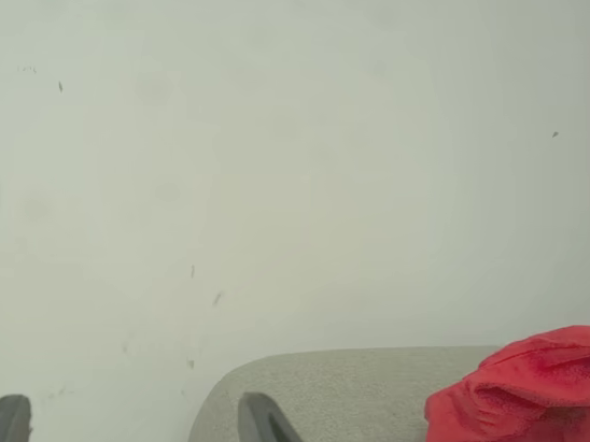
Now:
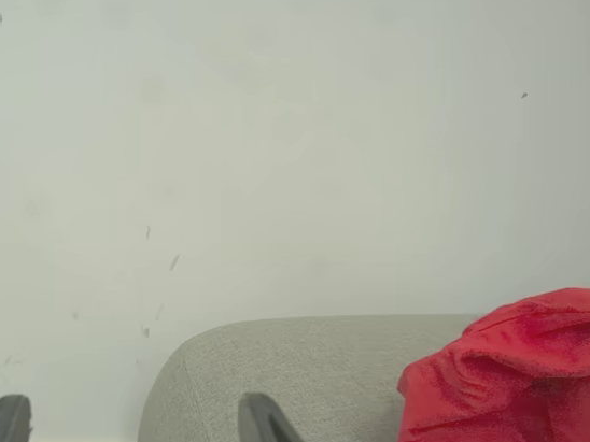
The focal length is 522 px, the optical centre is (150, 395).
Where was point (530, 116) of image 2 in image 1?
[561, 155]
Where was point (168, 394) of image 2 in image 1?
[212, 422]
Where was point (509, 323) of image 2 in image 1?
[520, 357]
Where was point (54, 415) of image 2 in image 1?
[102, 441]
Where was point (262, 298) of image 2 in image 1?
[302, 331]
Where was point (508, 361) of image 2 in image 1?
[519, 392]
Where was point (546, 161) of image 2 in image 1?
[580, 197]
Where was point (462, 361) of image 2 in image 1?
[476, 392]
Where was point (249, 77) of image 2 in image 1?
[286, 131]
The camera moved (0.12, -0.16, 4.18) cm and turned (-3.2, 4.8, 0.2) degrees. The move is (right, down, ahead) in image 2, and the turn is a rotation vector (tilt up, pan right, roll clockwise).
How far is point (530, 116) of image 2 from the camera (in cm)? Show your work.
Match in image 1: (561, 155)
Lens distortion: too large to triangulate
Estimated depth ≈ 55.5 cm
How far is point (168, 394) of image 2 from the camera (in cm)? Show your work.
Match in image 1: (212, 422)
Lens distortion: small
Without the rotation = (212, 422) rotated by (3.2, -4.8, -0.2) degrees = (168, 393)
Parallax in y = 393 - 394 = -1 px, too small to triangulate
Estimated depth ≈ 47.4 cm
